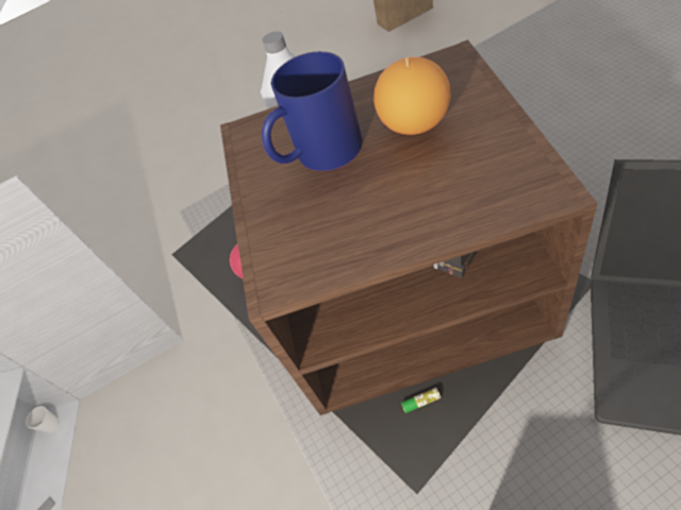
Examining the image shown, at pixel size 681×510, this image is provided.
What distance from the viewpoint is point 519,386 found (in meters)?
0.671

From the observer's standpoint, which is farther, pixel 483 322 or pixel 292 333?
pixel 483 322

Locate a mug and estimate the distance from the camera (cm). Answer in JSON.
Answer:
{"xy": [316, 115], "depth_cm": 52.5}

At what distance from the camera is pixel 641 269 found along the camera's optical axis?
0.688m

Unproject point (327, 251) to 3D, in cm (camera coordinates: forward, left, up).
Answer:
(51.7, 1.3, 0.4)

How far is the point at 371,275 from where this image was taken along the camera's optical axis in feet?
1.602

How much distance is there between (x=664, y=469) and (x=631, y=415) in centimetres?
6.2

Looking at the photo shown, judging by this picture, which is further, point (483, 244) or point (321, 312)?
point (321, 312)

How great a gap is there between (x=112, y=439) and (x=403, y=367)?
1.413m

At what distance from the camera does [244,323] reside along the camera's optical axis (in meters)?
0.821

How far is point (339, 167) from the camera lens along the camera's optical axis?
58.5cm

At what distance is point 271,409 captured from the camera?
5.471 ft

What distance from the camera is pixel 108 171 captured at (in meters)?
2.622

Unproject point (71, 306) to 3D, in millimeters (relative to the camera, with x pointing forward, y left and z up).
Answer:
(1555, 812, -156)

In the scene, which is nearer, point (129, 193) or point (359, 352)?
point (359, 352)

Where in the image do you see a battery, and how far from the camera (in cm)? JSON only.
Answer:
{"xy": [420, 400], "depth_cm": 67.2}

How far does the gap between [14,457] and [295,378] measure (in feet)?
5.158

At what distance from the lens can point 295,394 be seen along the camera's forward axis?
2.403ft

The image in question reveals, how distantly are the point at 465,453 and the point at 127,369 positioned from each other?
1.542 m
